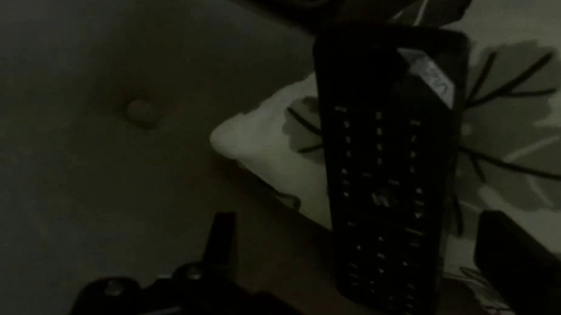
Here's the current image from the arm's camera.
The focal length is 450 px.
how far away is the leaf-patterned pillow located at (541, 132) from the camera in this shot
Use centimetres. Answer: Around 18.0 cm.
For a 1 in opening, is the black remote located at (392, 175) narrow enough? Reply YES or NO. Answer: NO.
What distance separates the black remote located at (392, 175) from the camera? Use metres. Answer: Around 0.191 m.
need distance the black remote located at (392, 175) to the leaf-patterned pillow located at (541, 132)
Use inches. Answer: Around 2.4 in.
